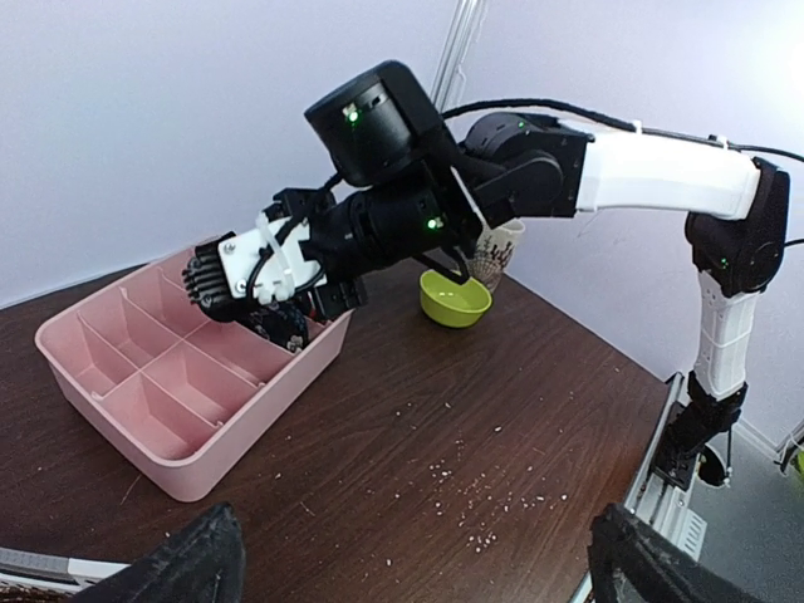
How much farther forward along the tool axis is the pink divided tray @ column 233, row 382 than the fingertips? Roughly is fine.
25 centimeters.

How far does the pink divided tray sit to either side of the jaws? Roughly is fine.
18 centimeters left.

